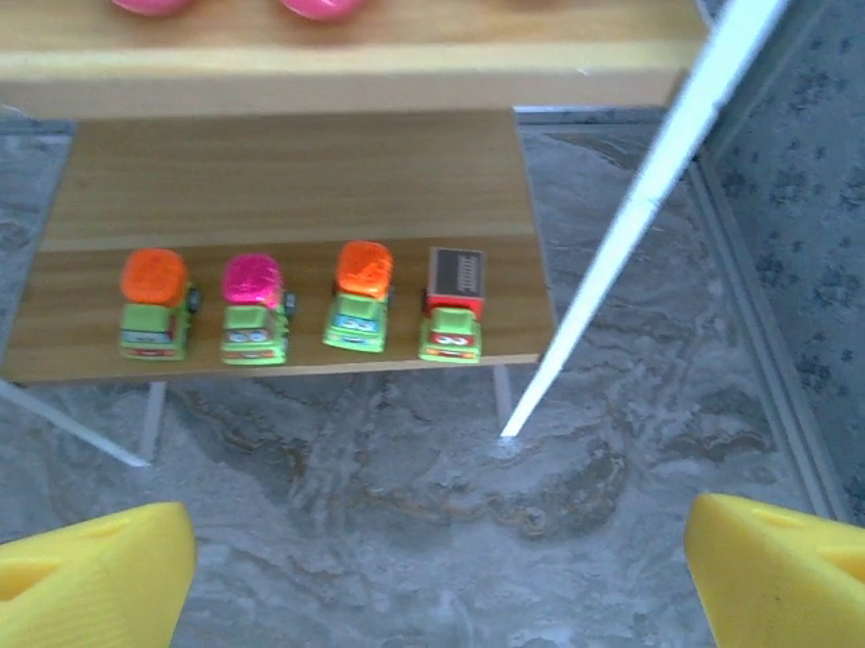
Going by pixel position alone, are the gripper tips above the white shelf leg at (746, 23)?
Nope.
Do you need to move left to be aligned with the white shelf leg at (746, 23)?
nope
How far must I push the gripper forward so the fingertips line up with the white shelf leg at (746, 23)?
2.4 inches in the pointing direction.
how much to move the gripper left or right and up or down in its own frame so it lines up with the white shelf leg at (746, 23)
It's 2.7 inches right and 3.3 inches up in the gripper's frame.
